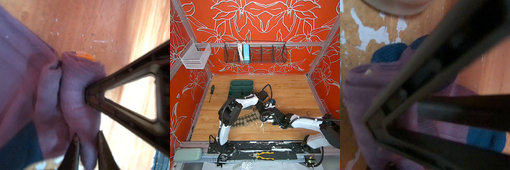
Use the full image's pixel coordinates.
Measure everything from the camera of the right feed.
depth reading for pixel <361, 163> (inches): 3.9
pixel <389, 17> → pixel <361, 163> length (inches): 4.0
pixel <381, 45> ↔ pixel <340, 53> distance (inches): 1.2
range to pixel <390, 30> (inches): 3.8
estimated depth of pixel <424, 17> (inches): 4.7
